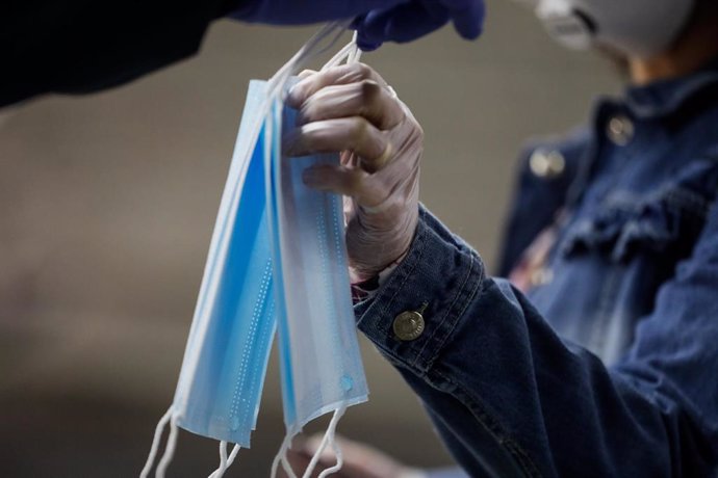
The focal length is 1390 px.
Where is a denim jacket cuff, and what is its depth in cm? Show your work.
Position in the image: (419, 287)
Endpoints: (390, 360), (455, 237)
Size in pixels = √((455 − 390)² + (360 − 237)²) = 139 px
Actual size ≈ 7.5 cm
Distance = focal length × actual size / size in pixels = 1390 × 7.5 / 139 = 75.0 cm
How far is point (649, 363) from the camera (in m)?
0.88
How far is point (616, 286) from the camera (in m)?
1.04
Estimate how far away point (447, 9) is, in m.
0.68
